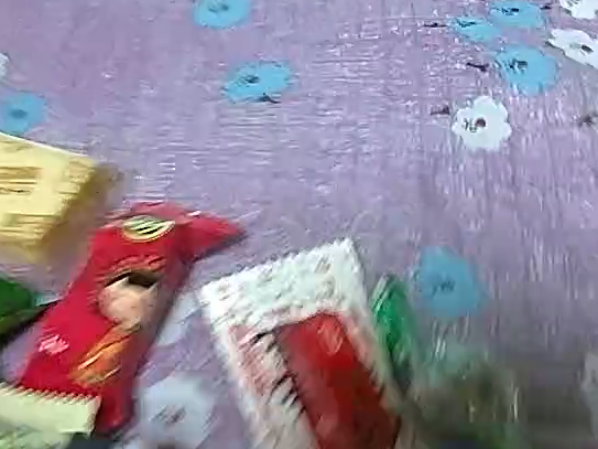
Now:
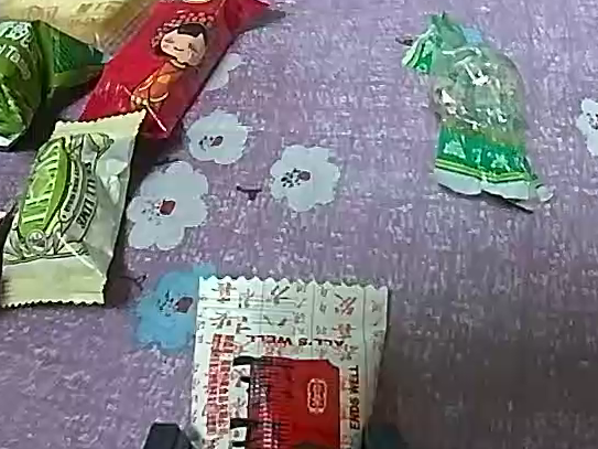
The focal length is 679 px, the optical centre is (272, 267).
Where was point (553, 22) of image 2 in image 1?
[551, 244]
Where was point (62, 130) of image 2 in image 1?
[1, 402]
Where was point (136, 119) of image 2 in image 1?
[82, 410]
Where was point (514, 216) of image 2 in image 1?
out of view
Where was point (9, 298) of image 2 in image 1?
out of view
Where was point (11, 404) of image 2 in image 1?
out of view
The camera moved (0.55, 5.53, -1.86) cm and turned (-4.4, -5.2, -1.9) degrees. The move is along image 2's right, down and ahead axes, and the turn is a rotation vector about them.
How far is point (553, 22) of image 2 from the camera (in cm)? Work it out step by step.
Match in image 1: (551, 244)
Lens distortion: too large to triangulate
Depth by eye: about 17.5 cm
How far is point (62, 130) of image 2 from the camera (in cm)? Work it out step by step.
Match in image 1: (1, 402)
Lens distortion: too large to triangulate
Depth by eye: about 17.5 cm
